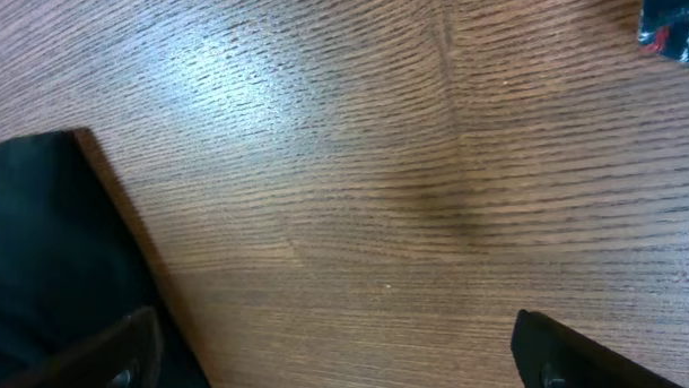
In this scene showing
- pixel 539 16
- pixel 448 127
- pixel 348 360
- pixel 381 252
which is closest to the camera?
pixel 539 16

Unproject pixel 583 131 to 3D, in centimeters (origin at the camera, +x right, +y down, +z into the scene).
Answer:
(6.9, -1.8, 10.4)

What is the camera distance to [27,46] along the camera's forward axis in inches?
6.82

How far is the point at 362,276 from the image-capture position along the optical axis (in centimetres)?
15.5

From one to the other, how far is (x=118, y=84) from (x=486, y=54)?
0.501ft

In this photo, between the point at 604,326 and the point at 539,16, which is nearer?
the point at 539,16

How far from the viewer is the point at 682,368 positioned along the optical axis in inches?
4.76

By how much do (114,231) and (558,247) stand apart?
0.213m

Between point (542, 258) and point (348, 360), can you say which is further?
point (348, 360)

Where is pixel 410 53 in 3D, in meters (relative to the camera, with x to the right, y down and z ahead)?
(0.020, -0.043, 0.113)

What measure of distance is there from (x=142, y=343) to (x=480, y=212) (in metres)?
0.105

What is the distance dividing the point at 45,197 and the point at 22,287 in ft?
0.177

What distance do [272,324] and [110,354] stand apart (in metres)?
0.121

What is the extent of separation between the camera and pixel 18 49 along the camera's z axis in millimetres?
176

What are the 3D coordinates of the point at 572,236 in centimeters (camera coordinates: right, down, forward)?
(7.3, 1.4, 11.7)

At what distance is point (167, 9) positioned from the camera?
5.40 inches

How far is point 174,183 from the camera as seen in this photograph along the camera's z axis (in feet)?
0.571

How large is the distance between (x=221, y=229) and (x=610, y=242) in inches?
6.06

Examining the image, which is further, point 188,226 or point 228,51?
point 188,226

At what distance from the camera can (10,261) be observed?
0.200m

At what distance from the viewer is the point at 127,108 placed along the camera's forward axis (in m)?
0.166

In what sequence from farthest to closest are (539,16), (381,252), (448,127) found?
1. (381,252)
2. (448,127)
3. (539,16)

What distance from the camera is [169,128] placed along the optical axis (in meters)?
0.161
